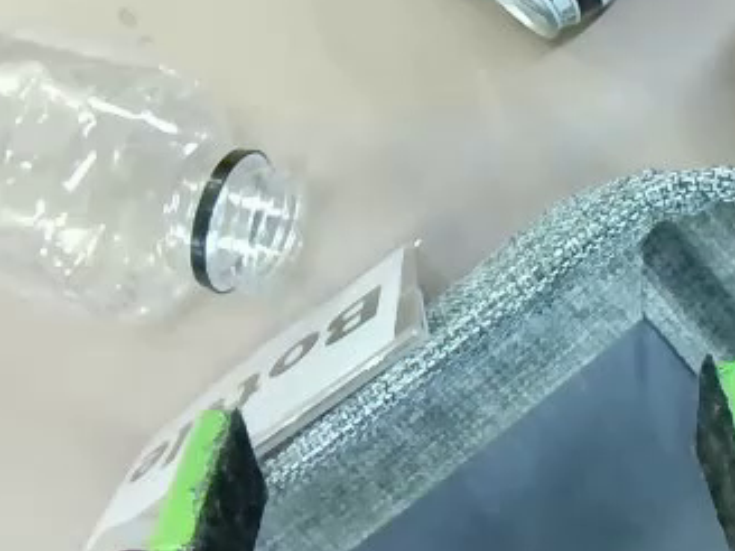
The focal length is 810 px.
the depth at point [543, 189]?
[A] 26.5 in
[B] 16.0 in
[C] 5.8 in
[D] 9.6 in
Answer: D
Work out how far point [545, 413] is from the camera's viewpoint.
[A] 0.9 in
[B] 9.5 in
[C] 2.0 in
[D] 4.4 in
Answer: B
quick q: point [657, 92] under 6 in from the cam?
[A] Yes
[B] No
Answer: B
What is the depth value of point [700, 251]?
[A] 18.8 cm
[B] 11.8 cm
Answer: A
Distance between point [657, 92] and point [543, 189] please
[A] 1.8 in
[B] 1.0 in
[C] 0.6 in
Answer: A
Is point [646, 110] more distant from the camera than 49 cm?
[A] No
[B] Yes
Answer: A
